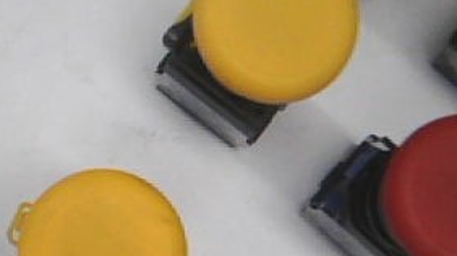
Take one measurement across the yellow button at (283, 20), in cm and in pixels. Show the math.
True span ≈ 3.7 cm
Edges: (193, 20), (357, 20)
Apparent span = 357 - 193 = 164 px
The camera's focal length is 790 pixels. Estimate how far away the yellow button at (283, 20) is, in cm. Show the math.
Depth = focal length * true span / apparent span = 790 * 3.7 / 164 = 17.8 cm
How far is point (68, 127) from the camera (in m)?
0.250
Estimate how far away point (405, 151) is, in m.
0.184
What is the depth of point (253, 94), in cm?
18.1
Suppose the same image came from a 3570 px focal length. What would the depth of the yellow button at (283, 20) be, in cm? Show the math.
Depth = focal length * true span / apparent span = 3570 * 3.7 / 164 = 80.5 cm
